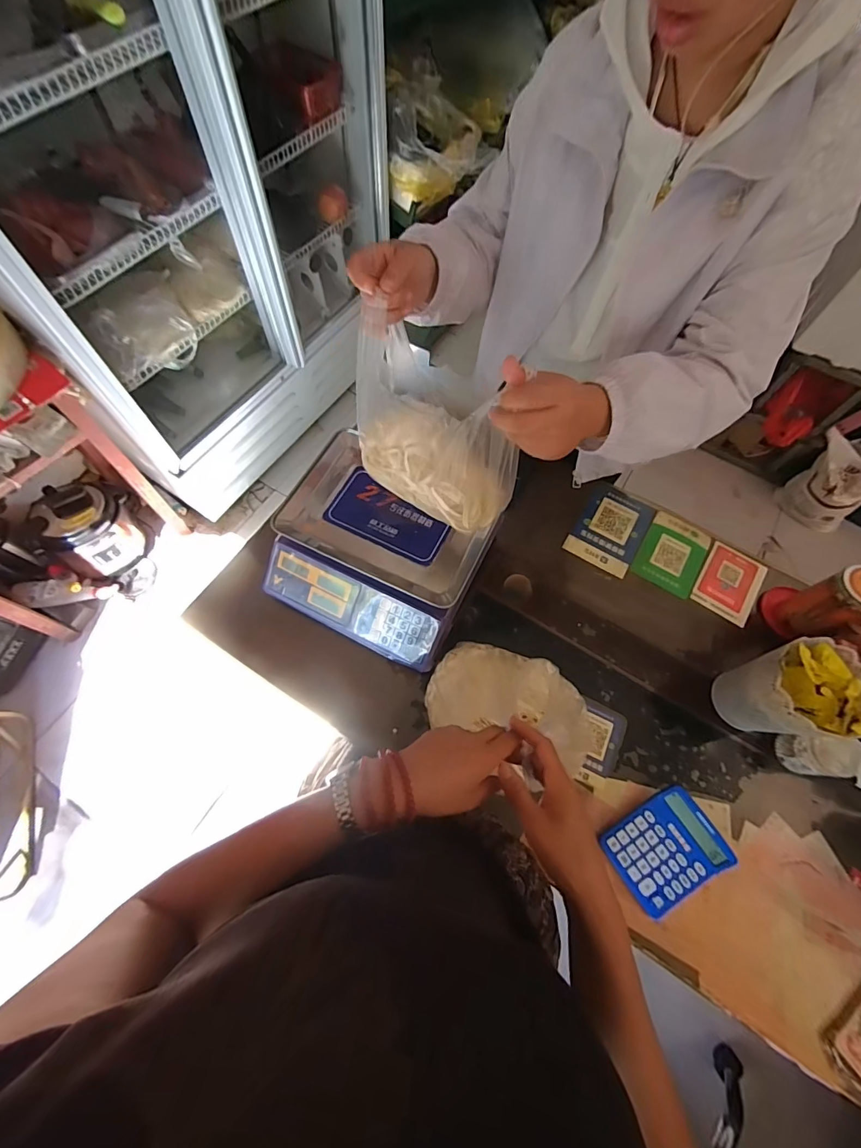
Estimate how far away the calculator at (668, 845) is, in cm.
61.2
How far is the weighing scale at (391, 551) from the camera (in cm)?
72.7
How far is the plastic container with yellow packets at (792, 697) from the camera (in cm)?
63.6
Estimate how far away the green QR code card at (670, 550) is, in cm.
82.2
